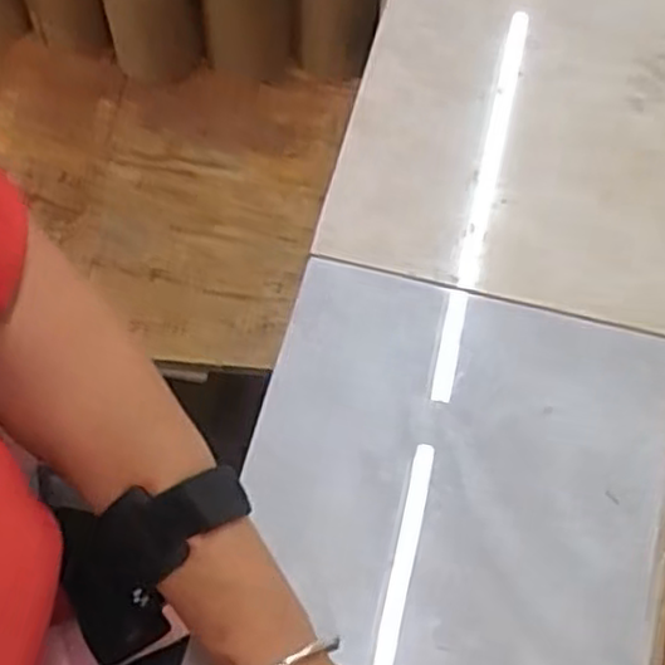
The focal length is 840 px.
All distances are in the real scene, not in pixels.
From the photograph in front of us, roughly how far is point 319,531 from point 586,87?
326mm

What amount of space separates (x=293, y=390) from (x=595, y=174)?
0.735 feet

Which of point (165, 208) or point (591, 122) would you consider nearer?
point (591, 122)

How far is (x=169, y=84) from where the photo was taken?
0.901 metres

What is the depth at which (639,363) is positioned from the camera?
0.446 metres

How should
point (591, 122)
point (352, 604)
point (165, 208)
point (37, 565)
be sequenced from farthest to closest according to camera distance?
point (165, 208)
point (591, 122)
point (352, 604)
point (37, 565)

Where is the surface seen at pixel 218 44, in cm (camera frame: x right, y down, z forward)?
(-11.0, -26.4, 87.1)

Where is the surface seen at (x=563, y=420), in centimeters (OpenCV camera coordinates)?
(11.8, 4.7, 43.0)

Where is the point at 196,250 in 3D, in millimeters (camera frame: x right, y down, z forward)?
(-124, -68, 796)

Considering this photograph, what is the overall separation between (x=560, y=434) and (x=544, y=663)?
11.7cm

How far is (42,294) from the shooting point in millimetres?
326

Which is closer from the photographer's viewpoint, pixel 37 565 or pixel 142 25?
pixel 37 565

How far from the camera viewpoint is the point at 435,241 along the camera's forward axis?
1.577 feet

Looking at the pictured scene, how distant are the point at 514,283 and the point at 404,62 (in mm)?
172

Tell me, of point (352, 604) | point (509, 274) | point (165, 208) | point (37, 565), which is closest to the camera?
point (37, 565)

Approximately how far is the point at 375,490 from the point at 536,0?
34.5 centimetres

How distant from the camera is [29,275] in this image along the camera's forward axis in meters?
0.326

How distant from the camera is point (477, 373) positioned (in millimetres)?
442

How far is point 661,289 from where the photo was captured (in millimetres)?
469

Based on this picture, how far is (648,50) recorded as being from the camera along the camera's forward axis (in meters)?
0.558

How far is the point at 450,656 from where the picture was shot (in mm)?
363

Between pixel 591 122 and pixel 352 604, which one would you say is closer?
pixel 352 604

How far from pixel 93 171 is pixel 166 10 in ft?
0.512
